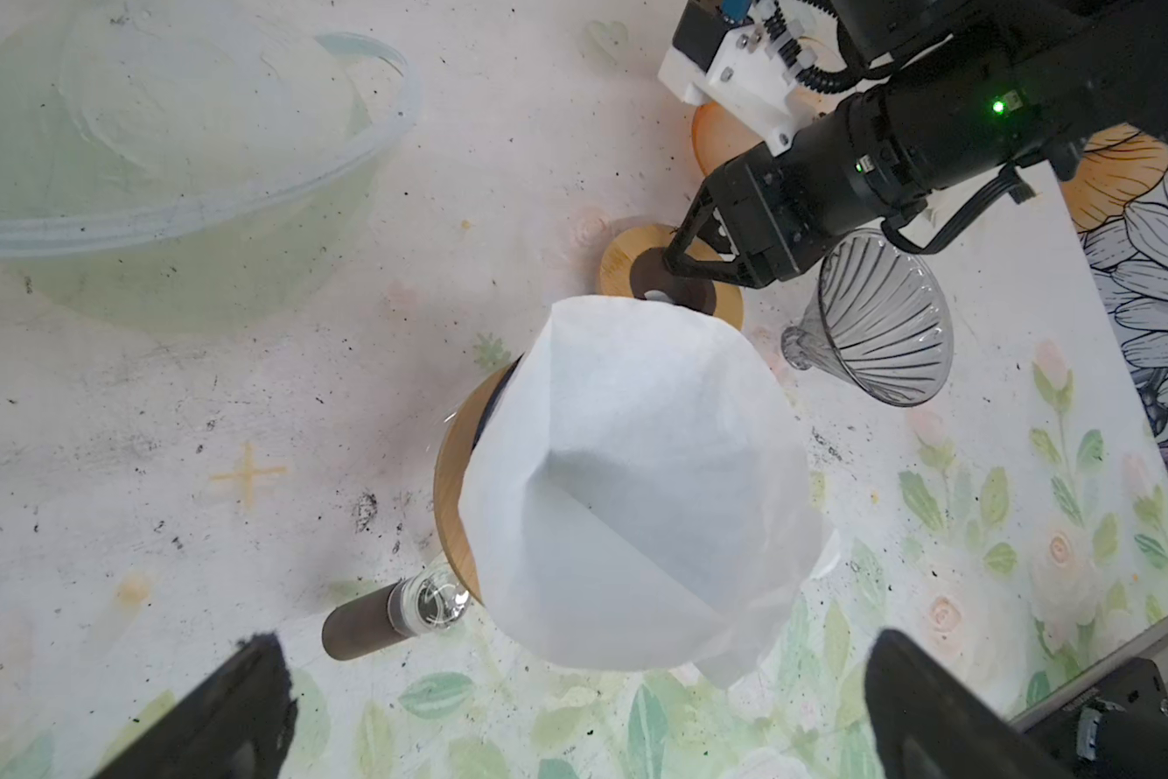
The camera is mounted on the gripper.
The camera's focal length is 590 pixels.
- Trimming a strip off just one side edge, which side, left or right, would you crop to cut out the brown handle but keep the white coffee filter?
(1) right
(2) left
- (2)
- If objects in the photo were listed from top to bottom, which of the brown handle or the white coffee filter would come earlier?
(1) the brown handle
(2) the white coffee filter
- (2)
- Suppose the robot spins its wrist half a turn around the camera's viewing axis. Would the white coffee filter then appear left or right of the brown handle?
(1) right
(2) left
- (2)
